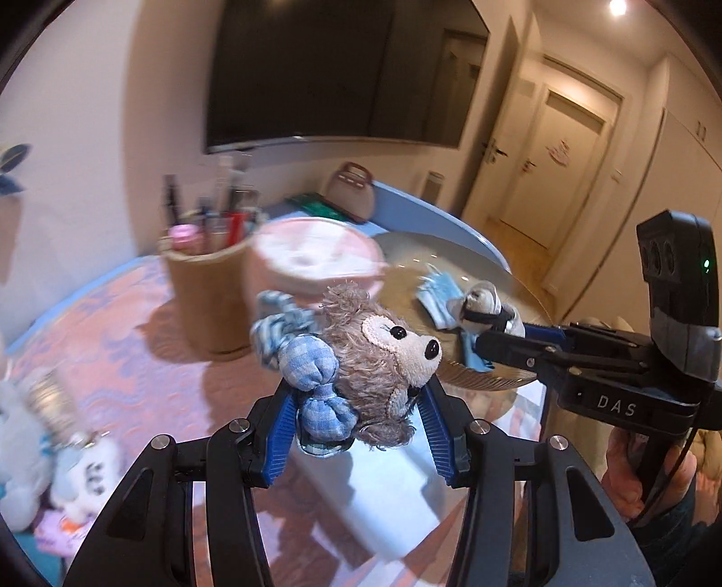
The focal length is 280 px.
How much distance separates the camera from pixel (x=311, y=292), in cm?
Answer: 13.5 centimetres
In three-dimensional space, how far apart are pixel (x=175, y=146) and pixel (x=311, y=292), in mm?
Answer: 361 millimetres
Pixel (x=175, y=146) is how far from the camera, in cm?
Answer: 28.9 centimetres
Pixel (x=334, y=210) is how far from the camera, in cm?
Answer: 54.9 centimetres
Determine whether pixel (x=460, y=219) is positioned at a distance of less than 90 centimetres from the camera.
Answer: no
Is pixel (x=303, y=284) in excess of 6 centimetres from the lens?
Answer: yes
